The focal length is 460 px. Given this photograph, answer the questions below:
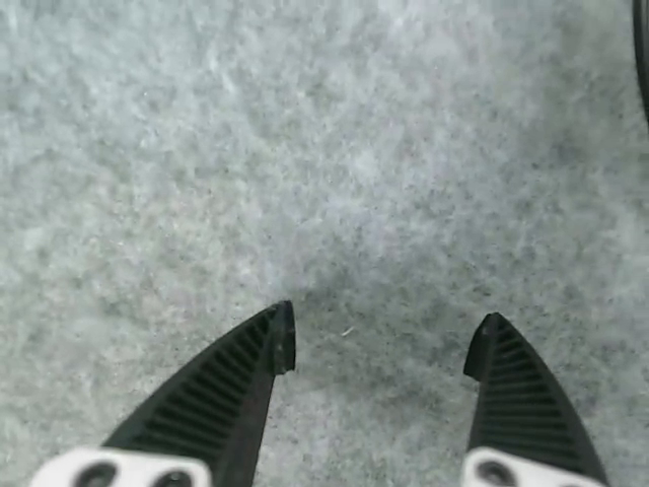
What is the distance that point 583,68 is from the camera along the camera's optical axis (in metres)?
0.121

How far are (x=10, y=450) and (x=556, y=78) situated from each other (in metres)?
0.181

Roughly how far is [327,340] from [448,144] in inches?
2.48

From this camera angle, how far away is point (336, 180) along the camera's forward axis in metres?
0.122

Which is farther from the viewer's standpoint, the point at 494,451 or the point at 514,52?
the point at 514,52

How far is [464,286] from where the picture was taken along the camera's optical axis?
129mm

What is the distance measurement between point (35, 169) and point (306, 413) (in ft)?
0.319

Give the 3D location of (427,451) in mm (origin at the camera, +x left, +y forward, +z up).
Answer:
(-27, 135, -61)

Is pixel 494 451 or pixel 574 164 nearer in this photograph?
pixel 494 451

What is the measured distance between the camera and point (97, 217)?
12.0 cm

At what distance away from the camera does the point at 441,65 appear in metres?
0.119

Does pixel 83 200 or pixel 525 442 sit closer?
pixel 525 442

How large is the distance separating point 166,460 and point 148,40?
97 mm

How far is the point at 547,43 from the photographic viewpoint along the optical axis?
120 millimetres

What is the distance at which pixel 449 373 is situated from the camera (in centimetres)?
13.2

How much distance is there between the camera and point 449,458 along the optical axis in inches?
5.33

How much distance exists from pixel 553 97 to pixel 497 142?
0.019 meters

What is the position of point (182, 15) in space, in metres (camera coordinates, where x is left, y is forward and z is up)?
(0.038, 0.114, 0.057)

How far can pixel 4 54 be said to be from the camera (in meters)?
0.113

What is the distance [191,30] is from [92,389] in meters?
0.099

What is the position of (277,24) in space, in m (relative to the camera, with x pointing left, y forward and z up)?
(0.014, 0.115, 0.055)
